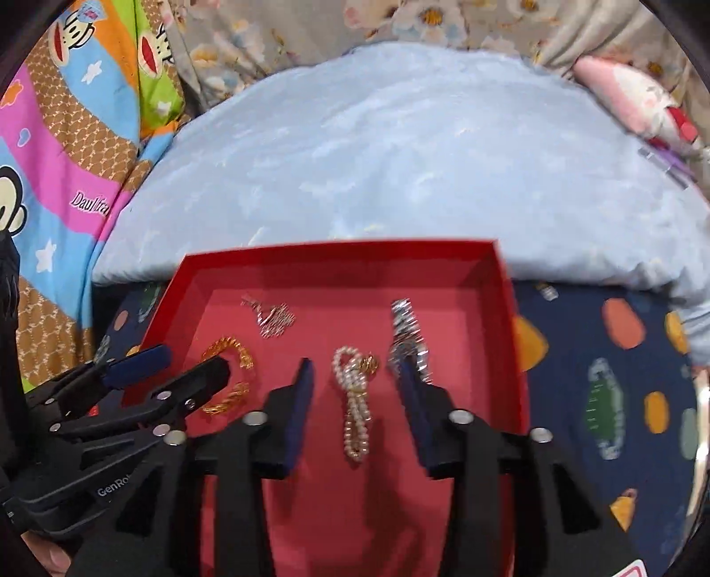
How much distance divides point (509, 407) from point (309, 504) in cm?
12.4

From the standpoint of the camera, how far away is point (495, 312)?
0.149 metres

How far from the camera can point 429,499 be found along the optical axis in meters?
0.118

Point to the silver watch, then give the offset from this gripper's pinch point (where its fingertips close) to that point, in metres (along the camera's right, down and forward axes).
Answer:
(406, 337), offset (0.030, -0.013, 0.040)

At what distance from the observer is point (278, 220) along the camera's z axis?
219 mm

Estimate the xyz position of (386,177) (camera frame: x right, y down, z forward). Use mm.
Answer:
(27, -109, 228)

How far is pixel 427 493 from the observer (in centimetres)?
12.1

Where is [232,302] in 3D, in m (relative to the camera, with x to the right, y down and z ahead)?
(-0.107, 0.003, 0.221)

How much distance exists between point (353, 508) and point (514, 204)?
24.4cm

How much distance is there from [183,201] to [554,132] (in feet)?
1.727

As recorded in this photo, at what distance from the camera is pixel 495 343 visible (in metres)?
0.147

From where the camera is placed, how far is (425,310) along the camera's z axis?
0.603 feet

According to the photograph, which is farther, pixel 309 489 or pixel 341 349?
pixel 341 349

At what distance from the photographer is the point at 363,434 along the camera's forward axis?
139 mm

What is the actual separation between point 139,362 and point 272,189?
0.198m

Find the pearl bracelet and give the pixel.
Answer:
(355, 399)

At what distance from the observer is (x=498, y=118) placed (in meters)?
0.295

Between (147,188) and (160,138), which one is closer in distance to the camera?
(147,188)

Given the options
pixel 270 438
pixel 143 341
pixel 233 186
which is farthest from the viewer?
pixel 233 186
